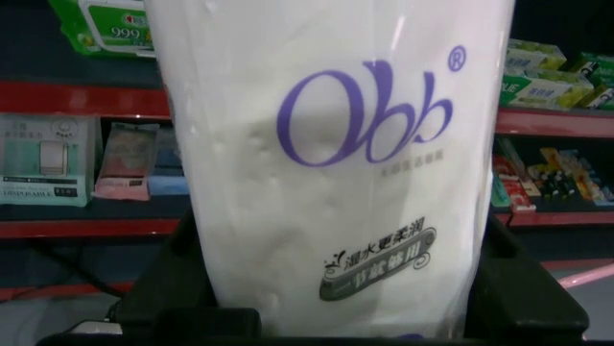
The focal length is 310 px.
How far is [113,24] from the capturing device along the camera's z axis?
37.5cm

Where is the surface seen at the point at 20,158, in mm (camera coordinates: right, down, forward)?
(-603, -31, 676)

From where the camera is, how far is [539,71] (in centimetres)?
49.4

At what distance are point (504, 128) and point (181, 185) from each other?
0.669 m

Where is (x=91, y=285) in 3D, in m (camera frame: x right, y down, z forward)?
(-0.662, 0.353, 0.988)

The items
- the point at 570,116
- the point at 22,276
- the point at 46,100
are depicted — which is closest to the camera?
the point at 46,100

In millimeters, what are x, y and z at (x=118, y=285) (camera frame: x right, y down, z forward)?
(-583, 356, 995)

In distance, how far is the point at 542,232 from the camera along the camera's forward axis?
4.119 ft

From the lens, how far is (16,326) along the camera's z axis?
3.203ft

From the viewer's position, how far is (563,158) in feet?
3.655

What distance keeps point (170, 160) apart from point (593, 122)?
2.813 ft

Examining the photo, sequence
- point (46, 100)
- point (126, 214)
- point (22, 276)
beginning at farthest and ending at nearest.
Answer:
point (22, 276), point (126, 214), point (46, 100)

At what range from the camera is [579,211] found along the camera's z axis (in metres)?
1.010

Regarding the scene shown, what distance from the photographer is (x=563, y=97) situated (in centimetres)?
51.4

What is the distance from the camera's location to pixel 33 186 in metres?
0.683

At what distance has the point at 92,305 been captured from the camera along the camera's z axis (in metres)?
1.015

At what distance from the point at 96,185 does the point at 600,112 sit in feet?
3.318

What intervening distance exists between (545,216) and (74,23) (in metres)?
1.234

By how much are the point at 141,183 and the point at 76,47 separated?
37.8 centimetres

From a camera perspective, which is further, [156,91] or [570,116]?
[570,116]

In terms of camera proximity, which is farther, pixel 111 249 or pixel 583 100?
pixel 111 249

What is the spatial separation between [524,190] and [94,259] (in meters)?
1.375

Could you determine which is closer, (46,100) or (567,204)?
(46,100)
